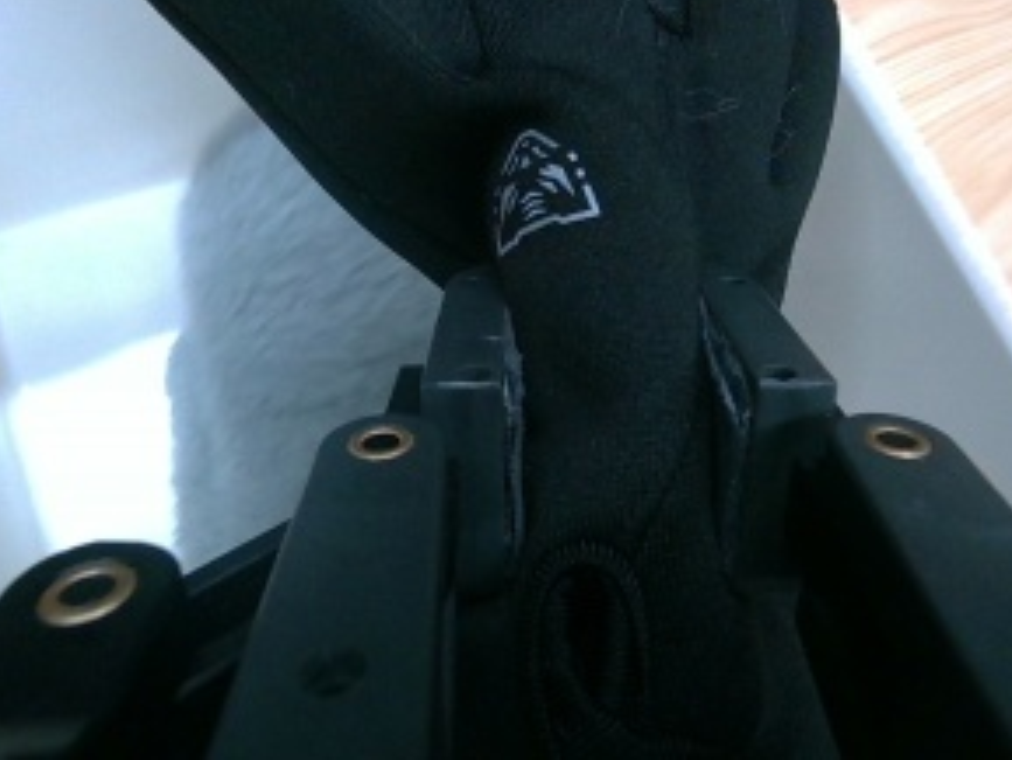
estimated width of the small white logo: 0.5 in.
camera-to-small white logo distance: 3.9 in.
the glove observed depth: 4.0 in.
